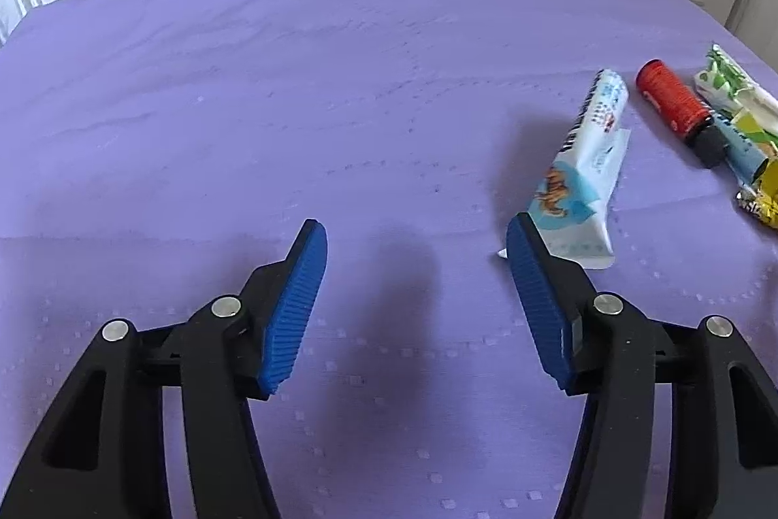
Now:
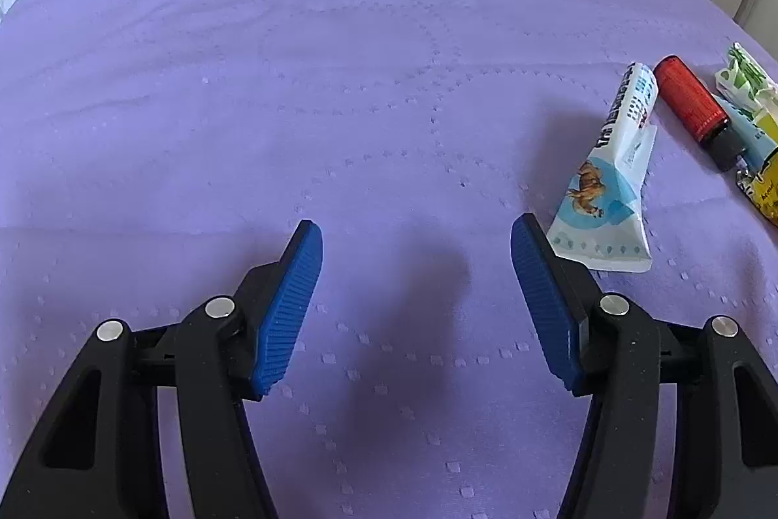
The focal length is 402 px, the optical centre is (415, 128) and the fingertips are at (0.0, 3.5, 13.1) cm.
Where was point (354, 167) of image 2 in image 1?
[336, 177]
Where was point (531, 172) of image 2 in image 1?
[501, 177]
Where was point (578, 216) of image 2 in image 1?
[545, 217]
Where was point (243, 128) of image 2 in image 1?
[235, 143]
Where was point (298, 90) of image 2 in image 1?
[285, 107]
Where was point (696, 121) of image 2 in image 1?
[679, 122]
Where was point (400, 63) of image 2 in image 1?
[381, 79]
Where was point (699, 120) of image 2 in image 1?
[682, 120]
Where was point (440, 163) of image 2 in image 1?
[415, 171]
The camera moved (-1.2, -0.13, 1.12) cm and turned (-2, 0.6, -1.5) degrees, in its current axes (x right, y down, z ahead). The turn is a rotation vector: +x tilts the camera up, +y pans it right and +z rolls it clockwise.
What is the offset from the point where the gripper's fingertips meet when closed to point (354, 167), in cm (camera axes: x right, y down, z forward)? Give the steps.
Match in image 1: (336, 177)
Lens distortion: small
Corrected for the turn = (336, 177) rotated by (2, -0.6, 1.5) degrees = (331, 161)
Parallax in x = 331 - 354 = -23 px
Pixels from centre = 331 - 415 = -84 px
Depth = (focal length * move right - pixels from centre * move ahead) / parallax = (402 * (-1.2) - (-84) * 1.12) / (-23) = (-482.4 - (-94.08)) / (-23) = -388.32 / (-23) = 16.9 cm
Right of the camera = (x - centre x) * depth / focal length = (354 - 415) * 16.9 / 402 = -2.6 cm
Down from the camera = (y - centre y) * depth / focal length = (167 - 128) * 16.9 / 402 = 1.6 cm
Offset = (right, down, depth) - fingertips = (-2.6, 1.6, 16.9) - (0.0, 3.5, 13.1) = (-2.6, -1.9, 3.8) cm
Between the fingers? no
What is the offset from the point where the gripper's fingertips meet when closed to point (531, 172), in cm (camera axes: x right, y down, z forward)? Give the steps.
Match in image 1: (501, 177)
Lens distortion: small
Corrected for the turn = (501, 177) rotated by (2, -0.6, 1.5) degrees = (495, 165)
Parallax in x = 495 - 531 = -36 px
Pixels from centre = 495 - 415 = 80 px
Depth = (focal length * move right - pixels from centre * move ahead) / parallax = (402 * (-1.2) - 80 * 1.12) / (-36) = (-482.4 - 89.6) / (-36) = -572 / (-36) = 15.9 cm
Right of the camera = (x - centre x) * depth / focal length = (531 - 415) * 15.9 / 402 = 4.6 cm
Down from the camera = (y - centre y) * depth / focal length = (172 - 128) * 15.9 / 402 = 1.7 cm
Offset = (right, down, depth) - fingertips = (4.6, 1.7, 15.9) - (0.0, 3.5, 13.1) = (4.6, -1.8, 2.8) cm
Between the fingers? no
